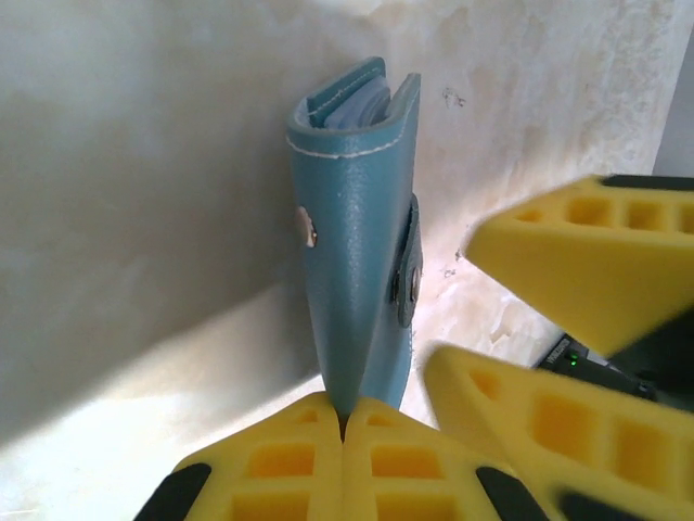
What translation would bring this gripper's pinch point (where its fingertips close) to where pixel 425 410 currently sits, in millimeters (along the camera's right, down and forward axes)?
(44, 42, 127)

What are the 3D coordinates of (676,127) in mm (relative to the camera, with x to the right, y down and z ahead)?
(399, -162, 500)

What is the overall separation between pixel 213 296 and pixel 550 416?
3.19 inches

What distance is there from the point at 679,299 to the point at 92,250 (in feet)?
0.448

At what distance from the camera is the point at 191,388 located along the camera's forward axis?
11.2 cm

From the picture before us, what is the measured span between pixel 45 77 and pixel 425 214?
0.129 meters

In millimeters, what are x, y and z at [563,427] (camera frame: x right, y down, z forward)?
(43, 31, 81)

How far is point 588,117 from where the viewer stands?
0.275m

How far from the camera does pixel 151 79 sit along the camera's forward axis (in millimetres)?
84

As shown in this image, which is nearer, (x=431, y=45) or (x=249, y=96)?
(x=249, y=96)

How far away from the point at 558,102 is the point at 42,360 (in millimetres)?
259

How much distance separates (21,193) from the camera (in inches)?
2.93

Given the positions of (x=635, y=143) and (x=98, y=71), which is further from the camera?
(x=635, y=143)

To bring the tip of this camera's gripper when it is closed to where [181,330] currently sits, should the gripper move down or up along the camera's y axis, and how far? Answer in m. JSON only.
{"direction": "up", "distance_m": 0.018}

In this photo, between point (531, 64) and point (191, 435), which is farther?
point (531, 64)

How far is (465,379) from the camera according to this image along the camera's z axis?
0.085m

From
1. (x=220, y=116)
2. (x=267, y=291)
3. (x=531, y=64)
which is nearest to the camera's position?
(x=220, y=116)

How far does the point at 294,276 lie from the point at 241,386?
3.6cm

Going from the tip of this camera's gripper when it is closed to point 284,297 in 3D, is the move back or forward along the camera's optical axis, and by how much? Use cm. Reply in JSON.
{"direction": "forward", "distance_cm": 3.3}

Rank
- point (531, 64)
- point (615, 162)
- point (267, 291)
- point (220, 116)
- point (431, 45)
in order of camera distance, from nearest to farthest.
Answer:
point (220, 116), point (267, 291), point (431, 45), point (531, 64), point (615, 162)

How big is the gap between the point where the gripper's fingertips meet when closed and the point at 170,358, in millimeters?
46

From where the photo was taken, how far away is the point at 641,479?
0.235 feet

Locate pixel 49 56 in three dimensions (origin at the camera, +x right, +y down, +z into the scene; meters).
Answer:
(-0.050, -0.035, 0.072)

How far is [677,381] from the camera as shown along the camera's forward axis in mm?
128

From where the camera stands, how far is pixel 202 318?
0.357ft

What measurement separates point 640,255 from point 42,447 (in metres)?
0.141

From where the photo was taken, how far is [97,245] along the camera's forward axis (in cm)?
8.6
